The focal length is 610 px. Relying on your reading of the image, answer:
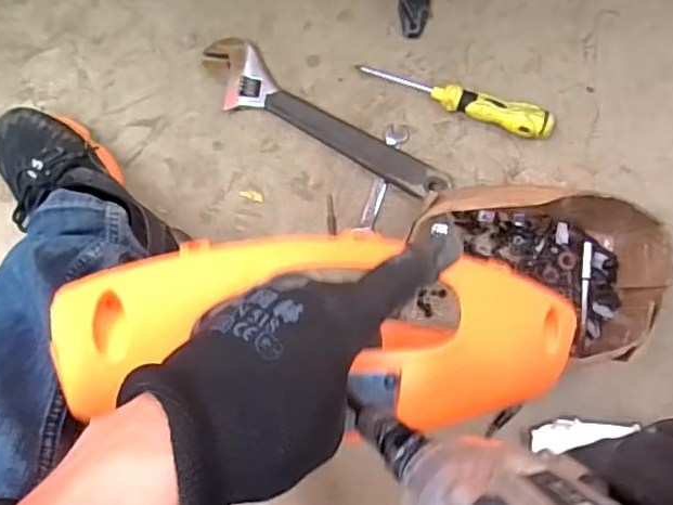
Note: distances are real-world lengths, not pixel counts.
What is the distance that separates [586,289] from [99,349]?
0.448 m

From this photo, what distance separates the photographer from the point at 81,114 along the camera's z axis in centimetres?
66.7

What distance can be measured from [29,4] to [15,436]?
0.559m

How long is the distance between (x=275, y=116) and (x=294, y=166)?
2.27 inches

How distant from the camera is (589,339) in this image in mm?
578

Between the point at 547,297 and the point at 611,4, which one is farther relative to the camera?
the point at 611,4

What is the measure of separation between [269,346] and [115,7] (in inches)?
23.08

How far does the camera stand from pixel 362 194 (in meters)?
0.629

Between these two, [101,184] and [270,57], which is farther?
[270,57]

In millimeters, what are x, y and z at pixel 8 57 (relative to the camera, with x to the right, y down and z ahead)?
(-366, -217, 681)

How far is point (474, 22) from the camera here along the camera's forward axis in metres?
0.637

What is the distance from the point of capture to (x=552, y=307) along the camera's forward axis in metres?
0.382

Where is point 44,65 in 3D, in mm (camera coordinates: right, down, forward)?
(-324, -208, 680)

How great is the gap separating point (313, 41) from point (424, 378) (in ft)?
1.436

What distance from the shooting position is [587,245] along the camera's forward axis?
1.872 ft

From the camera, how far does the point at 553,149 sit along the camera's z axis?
614mm

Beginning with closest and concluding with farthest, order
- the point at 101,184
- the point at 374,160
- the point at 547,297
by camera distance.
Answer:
the point at 547,297 < the point at 101,184 < the point at 374,160

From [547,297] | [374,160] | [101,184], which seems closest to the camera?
[547,297]

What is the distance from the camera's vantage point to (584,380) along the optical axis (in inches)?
22.47

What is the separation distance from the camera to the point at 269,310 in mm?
243

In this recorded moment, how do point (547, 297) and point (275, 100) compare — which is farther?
point (275, 100)

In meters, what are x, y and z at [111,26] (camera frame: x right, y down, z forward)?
(-0.249, -0.250, 0.677)

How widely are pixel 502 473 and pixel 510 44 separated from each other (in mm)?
538
